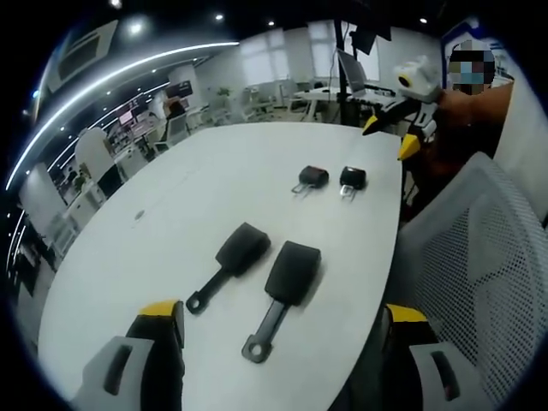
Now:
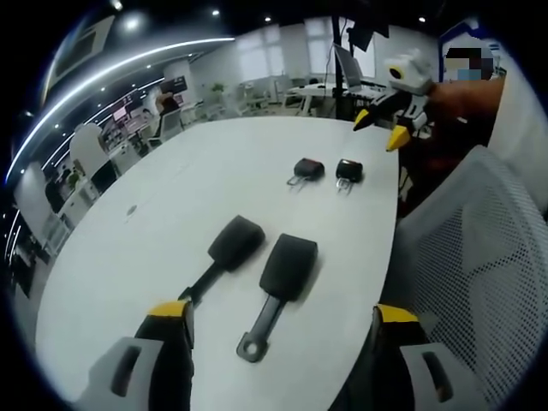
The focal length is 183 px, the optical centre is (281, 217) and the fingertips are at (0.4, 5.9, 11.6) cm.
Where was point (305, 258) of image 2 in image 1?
[308, 264]
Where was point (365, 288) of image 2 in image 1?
[366, 294]
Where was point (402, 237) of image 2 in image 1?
[403, 243]
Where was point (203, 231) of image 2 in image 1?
[209, 238]
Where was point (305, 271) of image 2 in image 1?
[308, 277]
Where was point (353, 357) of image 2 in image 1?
[352, 361]
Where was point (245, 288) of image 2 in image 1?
[251, 292]
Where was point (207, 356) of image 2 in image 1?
[212, 357]
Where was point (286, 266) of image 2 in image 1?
[291, 272]
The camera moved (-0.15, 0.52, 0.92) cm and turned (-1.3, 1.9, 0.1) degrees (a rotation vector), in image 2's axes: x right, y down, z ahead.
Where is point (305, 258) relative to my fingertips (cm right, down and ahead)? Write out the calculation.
In image 1: (308, 264)
Lens distortion: small
Corrected for the turn = (308, 264) rotated by (1.3, -1.9, -0.1) degrees = (302, 259)
Parallax in x = 302 - 305 = -3 px, too small to triangulate
Estimated depth ≈ 20.7 cm
Right of the camera ≈ 2.7 cm
Down from the camera ≈ 4.8 cm
Offset = (right, down, depth) - fingertips = (2.7, 4.8, 20.7) - (0.4, 5.9, 11.6) = (2.3, -1.1, 9.1) cm
If I closed now, would that point be between the fingertips? no
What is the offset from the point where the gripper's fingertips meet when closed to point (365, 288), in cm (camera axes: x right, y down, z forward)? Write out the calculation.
In image 1: (366, 294)
Lens distortion: too large to triangulate
Estimated depth ≈ 19.6 cm
Right of the camera ≈ 10.3 cm
Down from the camera ≈ 8.7 cm
Offset = (right, down, depth) - fingertips = (10.3, 8.7, 19.6) - (0.4, 5.9, 11.6) = (9.9, 2.8, 8.0) cm
If I closed now, would that point be between the fingertips? no
